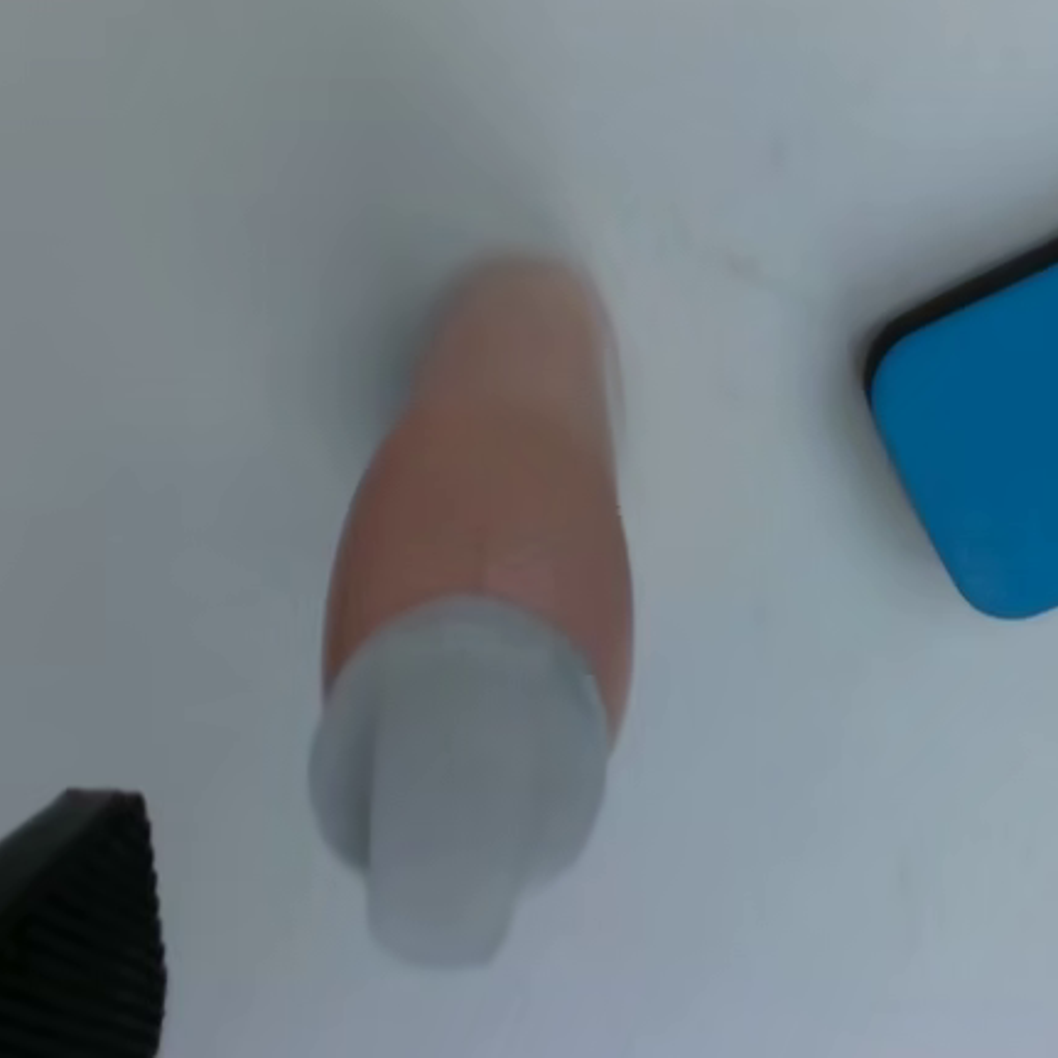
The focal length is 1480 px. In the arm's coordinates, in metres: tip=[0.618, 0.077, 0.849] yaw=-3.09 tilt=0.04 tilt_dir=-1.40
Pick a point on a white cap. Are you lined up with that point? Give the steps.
White cap: pixel (457, 776)
Spot straight below the gripper: (624, 715)
Offset right in the image ≈ -0.015 m
Offset up in the image ≈ 0.000 m
Image right, in the arm's axes = (cos(yaw), sin(yaw)) = (cos(-3.09), sin(-3.09)) = (-0.999, -0.052)
Image up, in the arm's axes = (-sin(yaw), cos(yaw)) = (0.052, -0.999)
Move = offset right × image right + offset up × image up = -0.015 × (-0.999, -0.052) + 0.000 × (0.052, -0.999) = (0.015, 0.001) m
New position = tip + move = (0.618, 0.077) + (0.015, 0.001) = (0.633, 0.078) m
Length of the move = √(0.015² + 0.001²) = 0.015 m
Lined up (within 0.02 m)? 0.015 < 0.02, so yes
